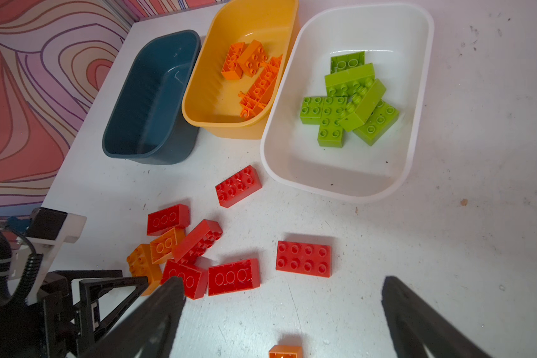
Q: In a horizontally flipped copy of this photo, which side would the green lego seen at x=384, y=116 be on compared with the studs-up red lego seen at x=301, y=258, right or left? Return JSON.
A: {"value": "left"}
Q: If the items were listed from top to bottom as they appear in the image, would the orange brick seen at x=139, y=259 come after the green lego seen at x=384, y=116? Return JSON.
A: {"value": "yes"}
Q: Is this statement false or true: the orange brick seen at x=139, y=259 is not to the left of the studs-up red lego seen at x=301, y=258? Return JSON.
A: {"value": "false"}
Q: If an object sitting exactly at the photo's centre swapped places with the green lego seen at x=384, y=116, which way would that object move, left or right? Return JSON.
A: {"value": "right"}
